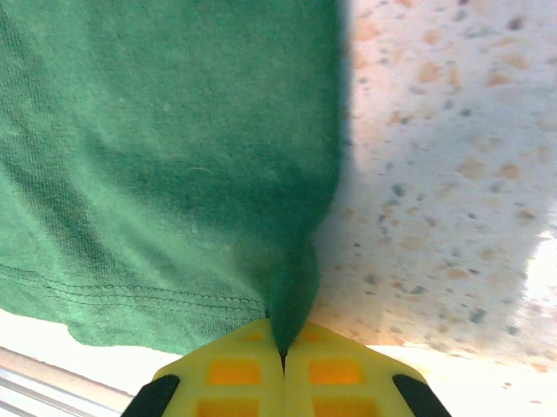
<question>Which sits further from the lens, the spot at pixel (x=3, y=221) or the spot at pixel (x=46, y=109)? Reply in plain English.</question>
<answer>The spot at pixel (x=3, y=221), by depth.</answer>
<question>Work out how far the spot at pixel (x=26, y=287) is from the camera's viewpoint. In centimeters, please. Reply in plain English.</question>
<answer>I'd say 13.4 centimetres.</answer>
<question>Which is farther out, the spot at pixel (x=20, y=41) or the spot at pixel (x=127, y=270)? Reply in plain English.</question>
<answer>The spot at pixel (x=127, y=270) is the more distant one.</answer>
<question>How far away from the viewer does the spot at pixel (x=197, y=257) sit, in centimeters? Reply in plain English.</question>
<answer>It's roughly 9.6 centimetres from the lens.</answer>
<question>the depth at the spot at pixel (x=210, y=274), in centimeters? Reply in plain English.</question>
<answer>The camera is 9.8 centimetres from the spot at pixel (x=210, y=274).</answer>
